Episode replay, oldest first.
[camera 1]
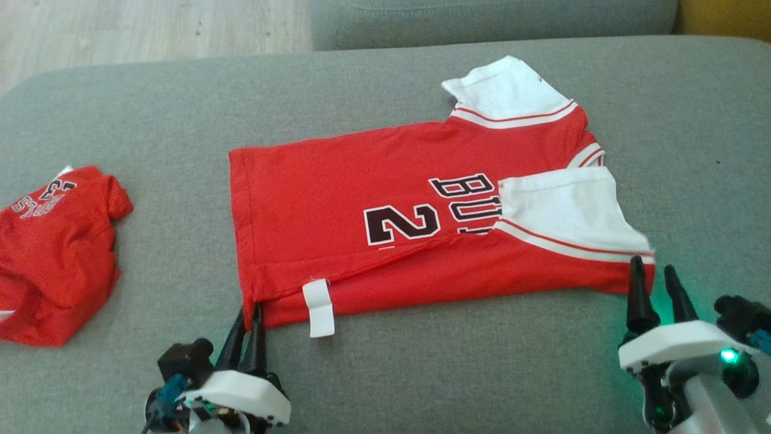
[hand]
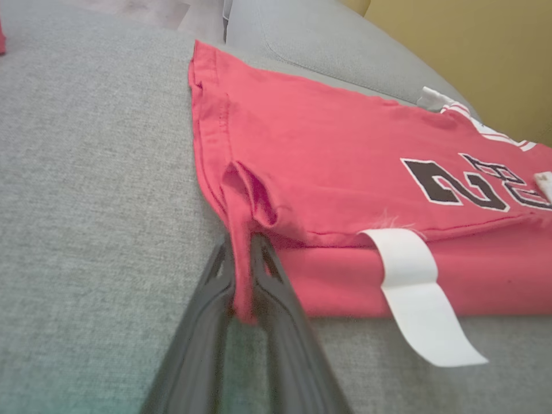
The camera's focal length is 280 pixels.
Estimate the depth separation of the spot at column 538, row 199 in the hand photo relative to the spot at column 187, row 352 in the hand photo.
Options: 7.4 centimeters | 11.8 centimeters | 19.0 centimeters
19.0 centimeters
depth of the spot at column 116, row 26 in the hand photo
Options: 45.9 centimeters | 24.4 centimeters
24.4 centimeters
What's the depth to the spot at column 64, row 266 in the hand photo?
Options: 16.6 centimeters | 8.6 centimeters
8.6 centimeters
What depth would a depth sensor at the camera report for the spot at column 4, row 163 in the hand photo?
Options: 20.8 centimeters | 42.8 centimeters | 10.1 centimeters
10.1 centimeters
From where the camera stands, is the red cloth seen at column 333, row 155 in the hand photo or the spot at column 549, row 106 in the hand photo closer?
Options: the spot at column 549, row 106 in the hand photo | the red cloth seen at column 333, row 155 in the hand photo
the red cloth seen at column 333, row 155 in the hand photo
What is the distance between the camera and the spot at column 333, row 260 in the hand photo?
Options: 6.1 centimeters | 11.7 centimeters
11.7 centimeters
